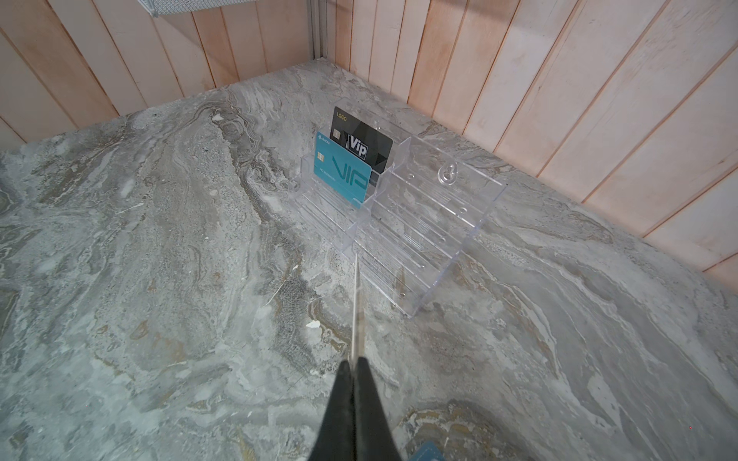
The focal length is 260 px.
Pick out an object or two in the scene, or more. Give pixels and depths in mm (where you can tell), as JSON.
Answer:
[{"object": "teal card", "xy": [341, 173], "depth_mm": 297}, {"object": "clear rack", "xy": [431, 223]}, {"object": "black card", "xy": [361, 145], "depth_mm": 285}, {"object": "gold-yellow card", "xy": [356, 307], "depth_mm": 255}]

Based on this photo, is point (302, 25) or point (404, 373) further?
point (302, 25)

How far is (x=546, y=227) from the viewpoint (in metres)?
0.33

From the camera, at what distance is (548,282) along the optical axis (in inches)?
11.08

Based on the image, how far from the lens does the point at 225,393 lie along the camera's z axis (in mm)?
208

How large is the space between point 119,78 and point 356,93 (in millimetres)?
431

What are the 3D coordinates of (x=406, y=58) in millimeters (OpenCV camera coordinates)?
(110, -307, 507)

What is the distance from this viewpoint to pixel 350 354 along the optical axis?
22.9 cm

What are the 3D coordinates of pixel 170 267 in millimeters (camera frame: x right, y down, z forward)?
(-190, 42, 273)

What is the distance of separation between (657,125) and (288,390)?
0.48 metres

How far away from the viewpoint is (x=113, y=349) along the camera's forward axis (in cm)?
22.4

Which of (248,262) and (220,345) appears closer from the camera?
(220,345)

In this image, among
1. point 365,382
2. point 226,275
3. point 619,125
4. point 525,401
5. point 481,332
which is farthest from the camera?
point 619,125

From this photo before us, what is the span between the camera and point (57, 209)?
314mm

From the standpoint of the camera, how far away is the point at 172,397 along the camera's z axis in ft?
0.67

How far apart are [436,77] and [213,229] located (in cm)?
44.8

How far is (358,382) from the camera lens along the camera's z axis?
3.09 inches

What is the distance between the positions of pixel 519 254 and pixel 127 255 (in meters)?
0.44
